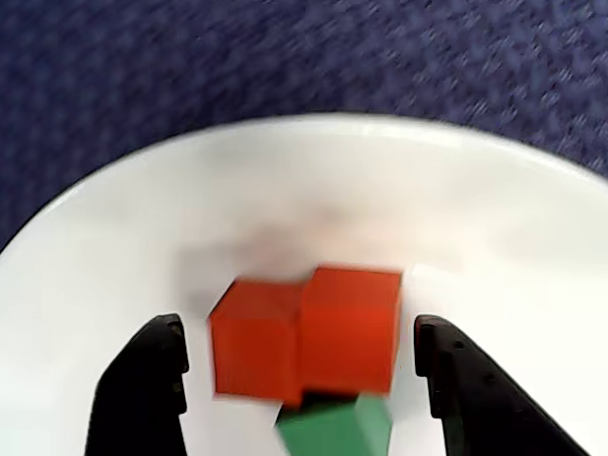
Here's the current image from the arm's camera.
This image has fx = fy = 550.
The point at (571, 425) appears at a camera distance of thirteen centimetres.
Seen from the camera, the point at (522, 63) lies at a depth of eleven centimetres.
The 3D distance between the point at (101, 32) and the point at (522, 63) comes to eleven centimetres.
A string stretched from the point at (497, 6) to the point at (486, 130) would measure three centimetres.
